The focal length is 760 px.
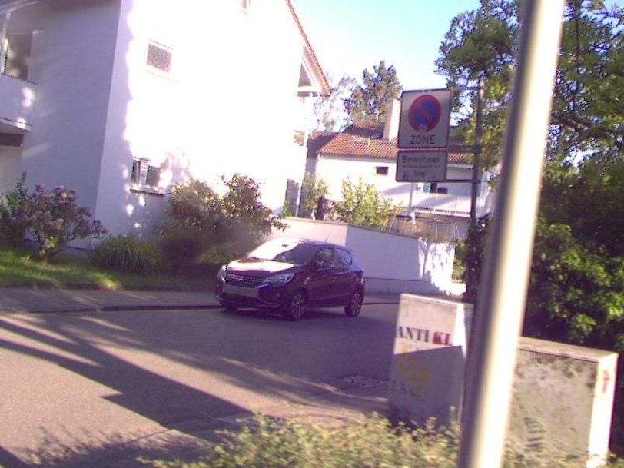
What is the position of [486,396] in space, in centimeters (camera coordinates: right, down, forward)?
(166, 150, 716)

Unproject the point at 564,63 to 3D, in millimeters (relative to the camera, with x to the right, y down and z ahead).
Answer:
(802, -520, 2391)

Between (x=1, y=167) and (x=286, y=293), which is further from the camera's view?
(x=1, y=167)

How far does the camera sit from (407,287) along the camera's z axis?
26.6 metres

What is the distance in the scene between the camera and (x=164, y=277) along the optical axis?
1679cm

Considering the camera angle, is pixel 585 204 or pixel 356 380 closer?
pixel 585 204

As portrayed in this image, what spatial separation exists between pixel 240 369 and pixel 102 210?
34.8ft

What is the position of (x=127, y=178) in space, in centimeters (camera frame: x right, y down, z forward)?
(-451, -130, 1881)

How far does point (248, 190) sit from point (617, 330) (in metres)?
13.4

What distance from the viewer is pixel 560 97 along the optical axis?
7.84 feet

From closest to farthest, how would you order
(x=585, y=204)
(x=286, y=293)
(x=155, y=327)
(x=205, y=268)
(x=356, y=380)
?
(x=585, y=204) → (x=356, y=380) → (x=155, y=327) → (x=286, y=293) → (x=205, y=268)

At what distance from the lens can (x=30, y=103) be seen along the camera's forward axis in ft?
63.3

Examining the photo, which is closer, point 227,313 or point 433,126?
point 433,126

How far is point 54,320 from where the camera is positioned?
430 inches

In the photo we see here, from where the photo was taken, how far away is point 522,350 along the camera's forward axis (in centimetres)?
240

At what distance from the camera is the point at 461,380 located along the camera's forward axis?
459 cm

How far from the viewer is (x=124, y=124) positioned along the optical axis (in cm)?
1854

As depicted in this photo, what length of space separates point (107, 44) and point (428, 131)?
12581mm

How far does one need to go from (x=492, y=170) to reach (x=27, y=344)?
5600 millimetres

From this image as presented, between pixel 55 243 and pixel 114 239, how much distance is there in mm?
1509

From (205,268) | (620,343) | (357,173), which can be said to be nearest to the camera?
(620,343)

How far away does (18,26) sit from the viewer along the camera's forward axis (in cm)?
2003

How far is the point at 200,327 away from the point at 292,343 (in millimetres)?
1556
